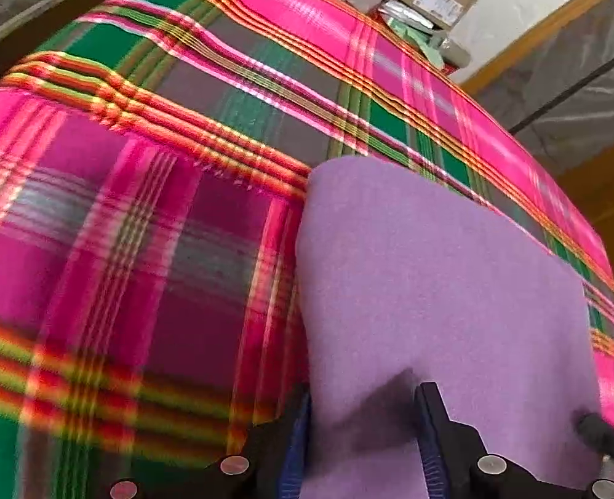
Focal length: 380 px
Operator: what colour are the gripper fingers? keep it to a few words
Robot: mostly black
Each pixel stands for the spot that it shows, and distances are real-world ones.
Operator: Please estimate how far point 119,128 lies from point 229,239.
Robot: approximately 3.1in
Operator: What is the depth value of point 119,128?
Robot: approximately 6.4in
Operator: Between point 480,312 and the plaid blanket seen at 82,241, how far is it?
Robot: approximately 6.8in
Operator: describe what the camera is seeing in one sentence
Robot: A folded plain purple cloth lies on a brightly coloured plaid fabric, with the dark gripper fingers at the bottom of the frame and some clutter in the background.
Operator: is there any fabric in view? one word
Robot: Yes
